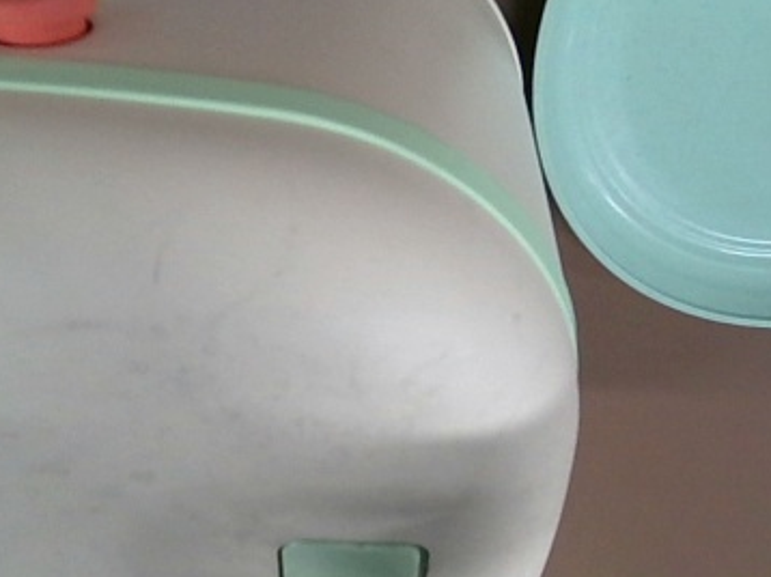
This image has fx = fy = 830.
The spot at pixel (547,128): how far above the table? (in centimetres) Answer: 2.1
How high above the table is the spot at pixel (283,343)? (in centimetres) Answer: 18.1
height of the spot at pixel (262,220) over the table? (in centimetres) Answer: 17.2
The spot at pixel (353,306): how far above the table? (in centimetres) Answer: 17.8
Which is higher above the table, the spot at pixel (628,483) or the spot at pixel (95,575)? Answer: spot at pixel (95,575)
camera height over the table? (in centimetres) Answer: 26.5
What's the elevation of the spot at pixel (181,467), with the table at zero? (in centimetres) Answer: 18.5
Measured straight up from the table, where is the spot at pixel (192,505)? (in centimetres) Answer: 18.6
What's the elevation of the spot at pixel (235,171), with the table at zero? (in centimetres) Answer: 16.7
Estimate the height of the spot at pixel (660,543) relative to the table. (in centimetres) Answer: 0.0
